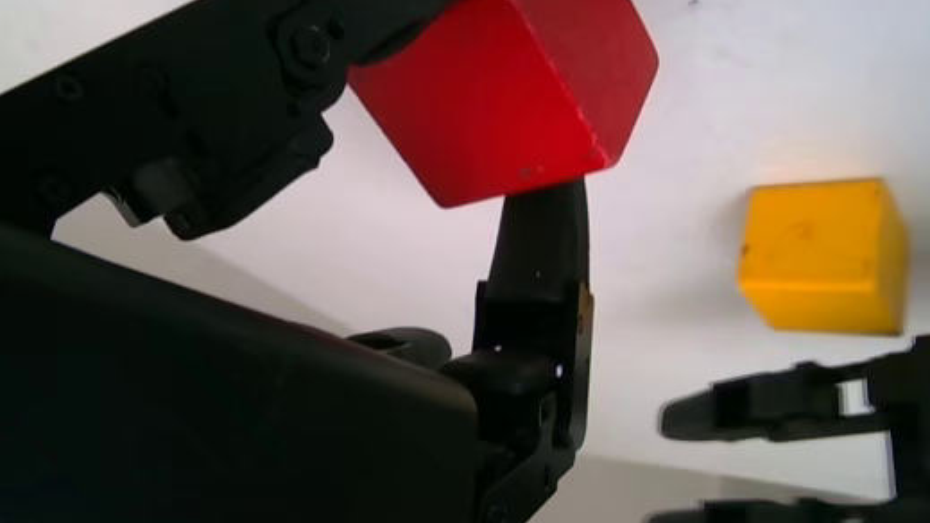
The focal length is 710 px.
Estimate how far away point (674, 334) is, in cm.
47.1
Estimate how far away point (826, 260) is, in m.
0.260
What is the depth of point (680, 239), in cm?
35.9
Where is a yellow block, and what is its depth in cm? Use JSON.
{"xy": [825, 246], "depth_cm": 26.4}
